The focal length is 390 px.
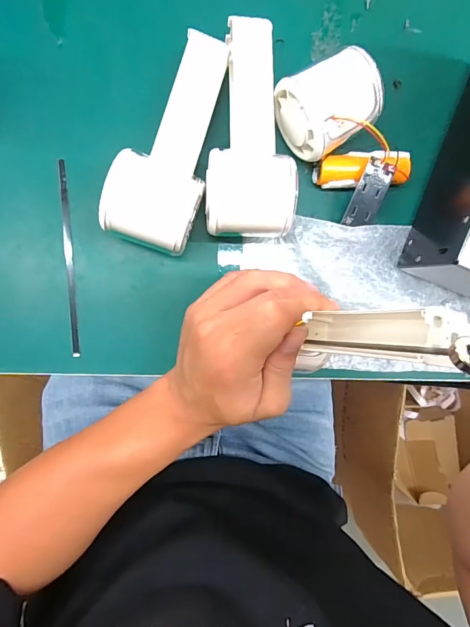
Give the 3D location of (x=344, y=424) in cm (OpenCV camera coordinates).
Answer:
(25.2, 25.5, 89.5)

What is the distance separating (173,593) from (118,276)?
0.747 feet

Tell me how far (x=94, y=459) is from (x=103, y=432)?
0.019 meters

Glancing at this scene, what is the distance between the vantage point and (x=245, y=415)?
0.772 ft

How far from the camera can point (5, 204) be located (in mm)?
293

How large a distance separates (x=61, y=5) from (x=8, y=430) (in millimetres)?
557

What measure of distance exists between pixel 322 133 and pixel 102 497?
0.976 feet

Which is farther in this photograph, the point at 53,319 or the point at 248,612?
the point at 53,319

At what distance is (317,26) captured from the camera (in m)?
0.307

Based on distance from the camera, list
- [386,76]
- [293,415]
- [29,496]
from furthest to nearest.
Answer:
[293,415], [386,76], [29,496]

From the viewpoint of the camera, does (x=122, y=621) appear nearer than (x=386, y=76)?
Yes

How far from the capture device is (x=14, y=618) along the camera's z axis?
0.801 feet

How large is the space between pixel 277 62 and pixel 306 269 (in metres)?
0.164

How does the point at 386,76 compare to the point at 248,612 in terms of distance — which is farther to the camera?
the point at 386,76

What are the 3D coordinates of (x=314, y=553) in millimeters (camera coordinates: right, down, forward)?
(65, 195, 316)

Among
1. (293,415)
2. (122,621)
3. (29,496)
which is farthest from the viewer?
(293,415)

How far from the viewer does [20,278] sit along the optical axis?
29.7cm

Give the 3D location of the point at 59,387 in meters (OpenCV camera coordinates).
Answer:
(-0.207, 0.087, 0.457)

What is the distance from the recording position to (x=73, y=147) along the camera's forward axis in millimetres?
294

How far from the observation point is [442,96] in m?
0.318

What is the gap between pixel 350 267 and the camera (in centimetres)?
31.5

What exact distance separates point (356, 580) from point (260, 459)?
16.0cm

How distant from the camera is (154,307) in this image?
31.0 centimetres
